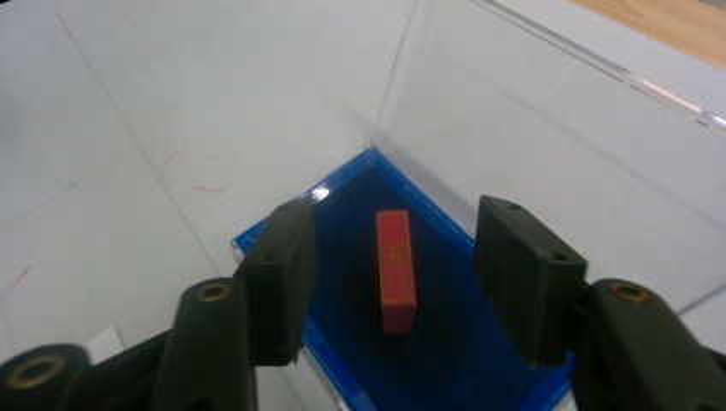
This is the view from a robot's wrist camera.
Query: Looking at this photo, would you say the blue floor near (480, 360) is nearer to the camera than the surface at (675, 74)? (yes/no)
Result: yes
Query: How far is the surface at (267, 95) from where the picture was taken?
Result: 24.2 cm
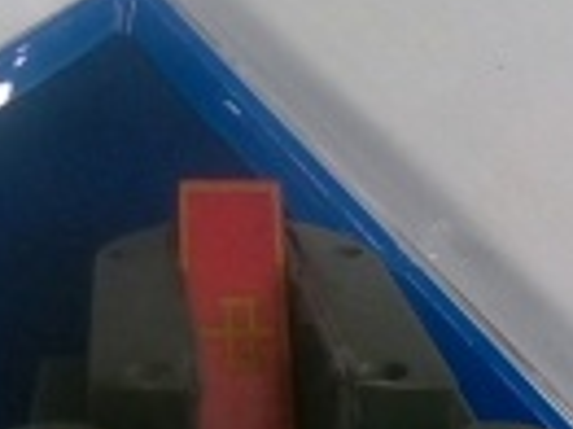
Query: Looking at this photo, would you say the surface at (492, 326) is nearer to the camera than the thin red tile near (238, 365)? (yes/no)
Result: no
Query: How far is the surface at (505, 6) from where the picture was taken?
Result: 18.6 cm
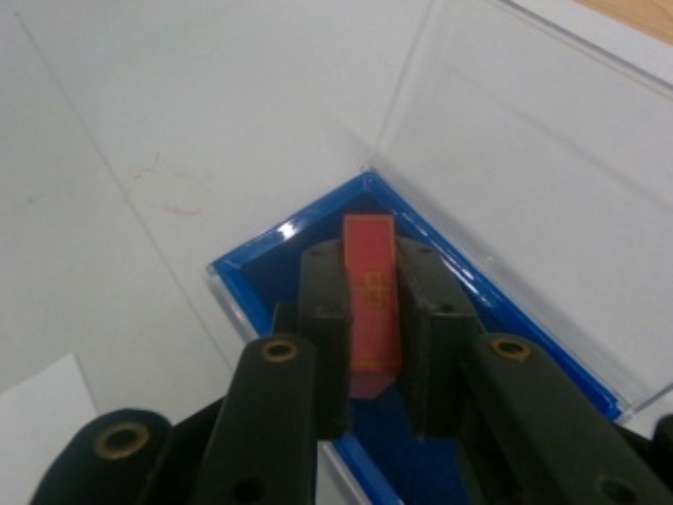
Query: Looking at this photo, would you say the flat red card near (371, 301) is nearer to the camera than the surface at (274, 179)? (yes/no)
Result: yes
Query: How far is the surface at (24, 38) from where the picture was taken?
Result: 31.3 cm
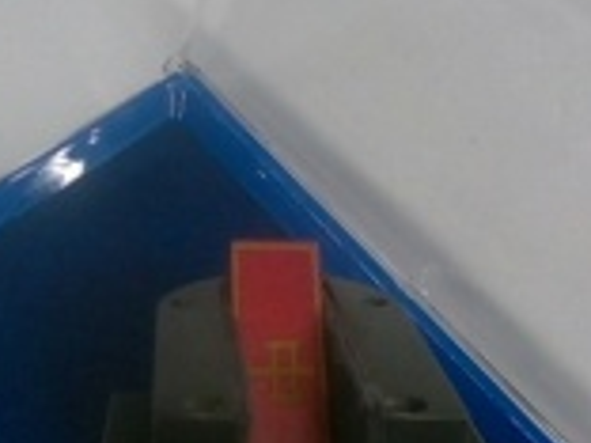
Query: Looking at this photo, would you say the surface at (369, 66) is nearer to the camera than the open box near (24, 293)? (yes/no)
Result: no
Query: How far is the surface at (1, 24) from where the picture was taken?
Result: 19.9 cm
